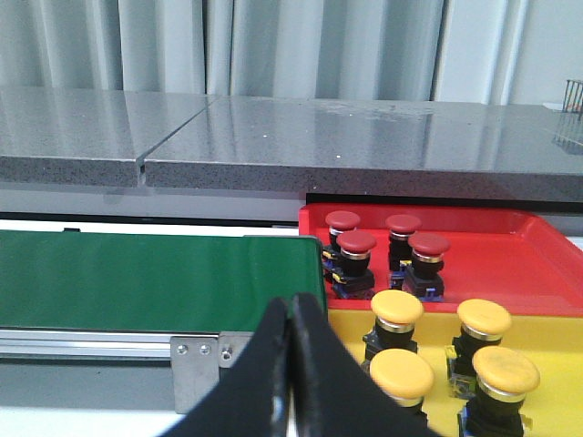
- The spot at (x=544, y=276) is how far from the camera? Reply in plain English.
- The camera is separated from the spot at (x=544, y=276) by 522 mm.
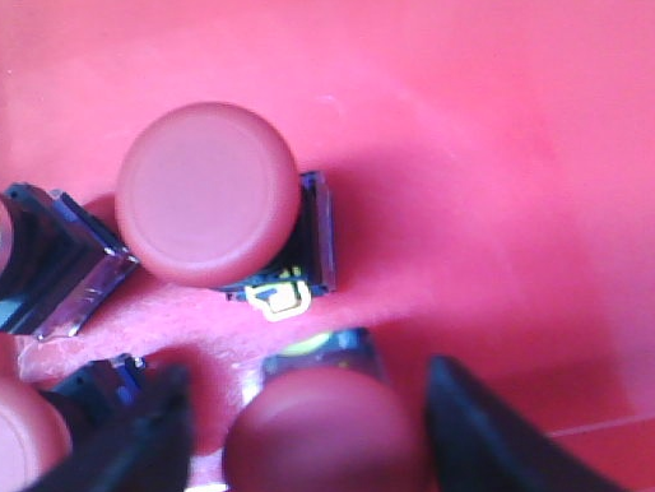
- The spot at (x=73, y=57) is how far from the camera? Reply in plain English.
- The camera is separated from the spot at (x=73, y=57) by 215 mm.
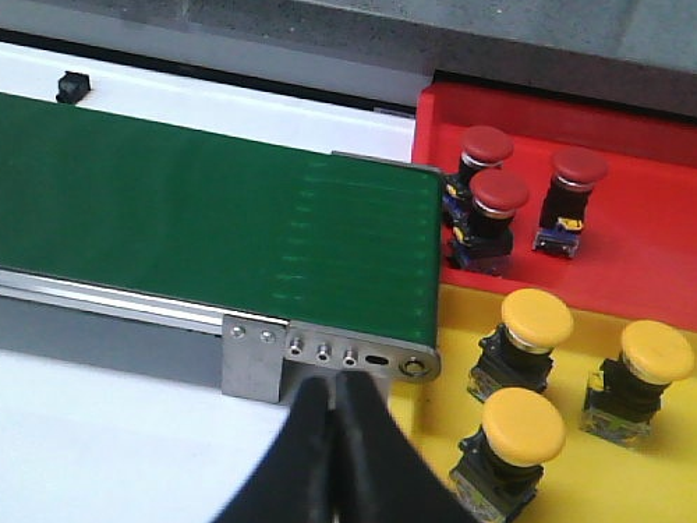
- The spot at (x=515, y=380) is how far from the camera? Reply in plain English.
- The camera is separated from the spot at (x=515, y=380) by 384 mm.
